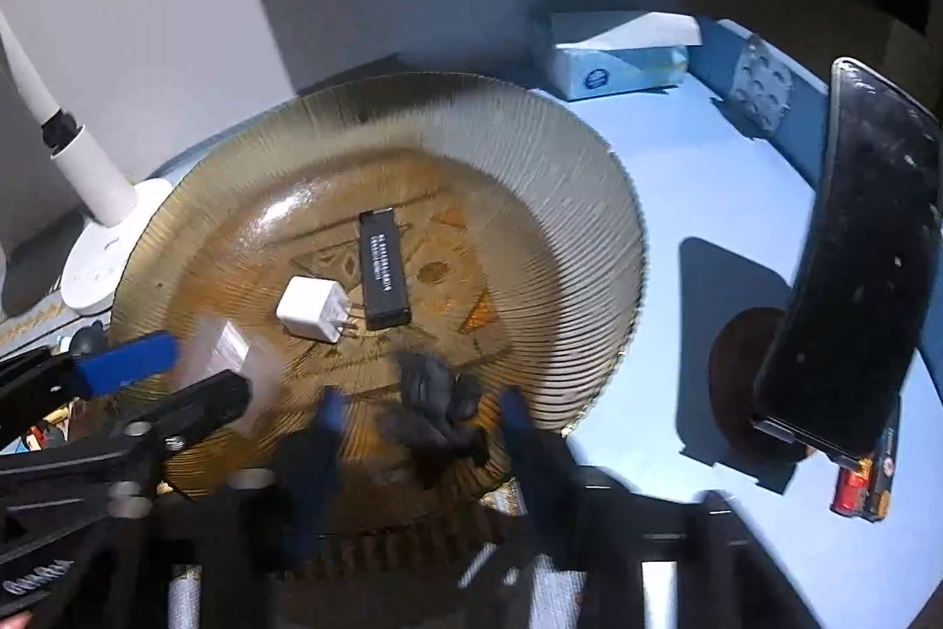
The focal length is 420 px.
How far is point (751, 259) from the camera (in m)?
0.210
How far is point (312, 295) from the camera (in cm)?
21.9
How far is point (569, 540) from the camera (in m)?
0.064
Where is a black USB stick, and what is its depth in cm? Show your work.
Position in the image: (384, 269)
Endpoints: (361, 272), (403, 267)
Size in the image = √((403 − 361)² + (272 − 267)²) = 42 px
Actual size ≈ 2.4 cm
Distance = focal length × actual size / size in the image = 420 × 2.4 / 42 = 24.0 cm
